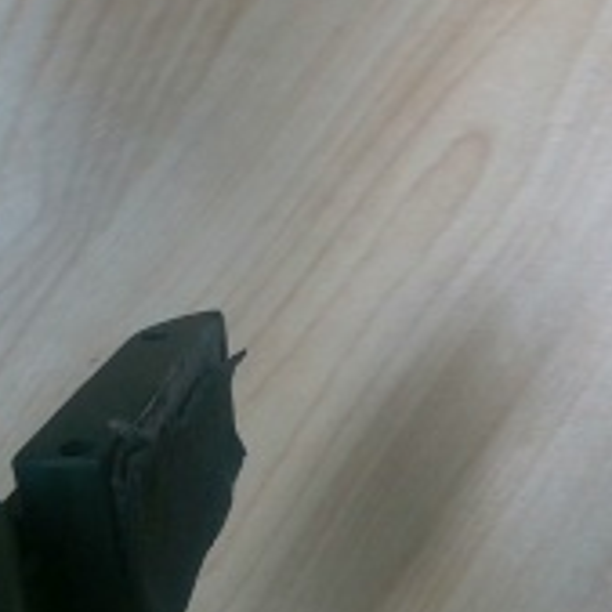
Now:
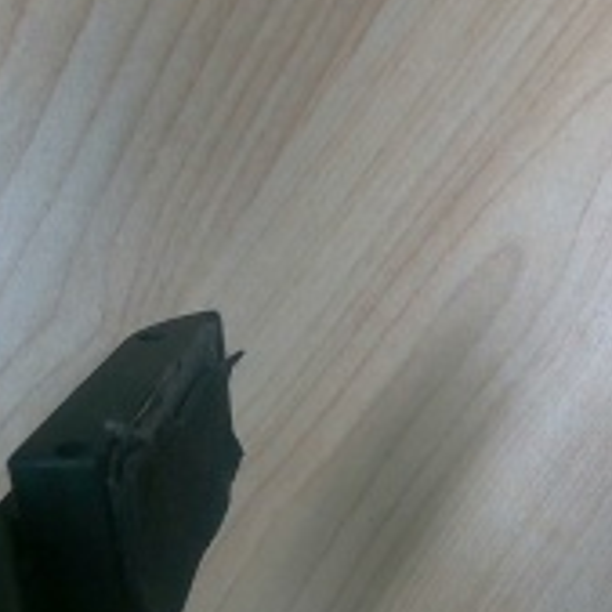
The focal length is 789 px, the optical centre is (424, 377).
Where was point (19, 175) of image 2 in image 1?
out of view
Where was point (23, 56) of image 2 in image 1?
out of view
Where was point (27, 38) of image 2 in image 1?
out of view
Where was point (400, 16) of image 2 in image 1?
out of view
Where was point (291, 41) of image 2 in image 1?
out of view
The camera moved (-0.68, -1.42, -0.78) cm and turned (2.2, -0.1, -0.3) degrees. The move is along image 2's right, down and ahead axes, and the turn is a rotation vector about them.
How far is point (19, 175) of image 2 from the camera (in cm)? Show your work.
Match in image 1: out of view, so can't triangulate
Depth ≈ 14.6 cm
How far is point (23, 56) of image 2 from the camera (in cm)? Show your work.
Match in image 1: out of view, so can't triangulate
Depth ≈ 14.6 cm
